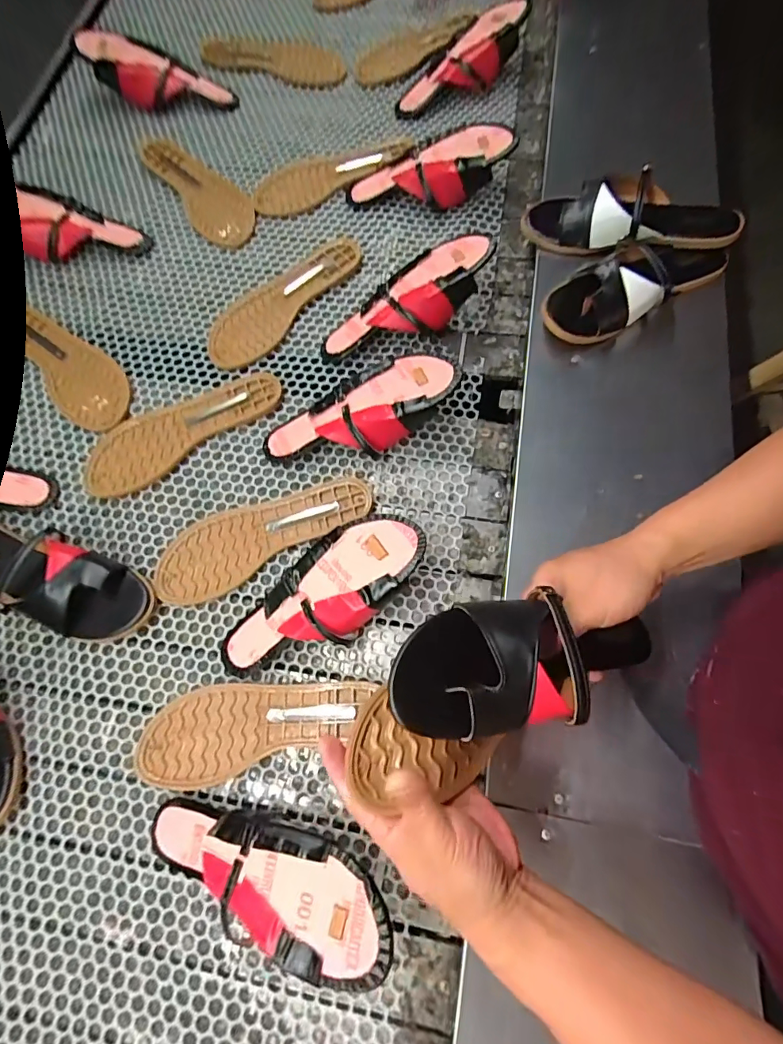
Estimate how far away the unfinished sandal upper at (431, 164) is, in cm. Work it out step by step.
Opposite edges: (354, 205), (507, 126)
Real span ≈ 25.0 cm
Span in pixels = sqrt((507 - 354)^2 + (205 - 126)^2) = 172 px
Focal length ≈ 460 px
Depth = focal length * real span / span in pixels = 460 * 25.0 / 172 = 66.9 cm
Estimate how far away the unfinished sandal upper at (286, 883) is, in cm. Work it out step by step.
Opposite edges: (156, 811), (393, 958)
Real span ≈ 24.3 cm
Span in pixels = sqrt((393 - 156)^2 + (958 - 811)^2) = 279 px
Depth = focal length * real span / span in pixels = 460 * 24.3 / 279 = 40.1 cm
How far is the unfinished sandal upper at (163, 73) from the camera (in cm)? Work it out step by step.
Opposite edges: (82, 30), (222, 108)
Real span ≈ 26.5 cm
Span in pixels = sqrt((222 - 82)^2 + (108 - 30)^2) = 160 px
Depth = focal length * real span / span in pixels = 460 * 26.5 / 160 = 76.2 cm
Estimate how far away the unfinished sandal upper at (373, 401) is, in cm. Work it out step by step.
Opposite edges: (278, 461), (441, 357)
Real span ≈ 22.9 cm
Span in pixels = sqrt((441 - 278)^2 + (461 - 357)^2) = 193 px
Depth = focal length * real span / span in pixels = 460 * 22.9 / 193 = 54.6 cm
